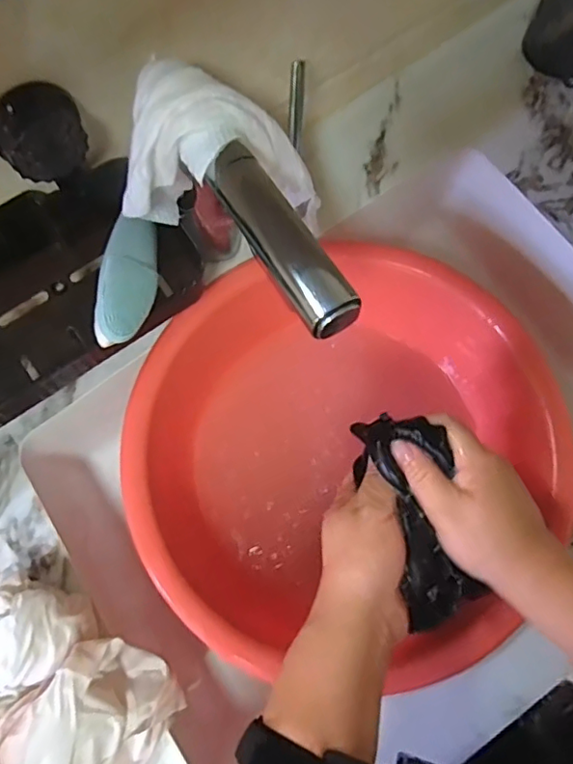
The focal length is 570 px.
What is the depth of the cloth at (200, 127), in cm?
36.3
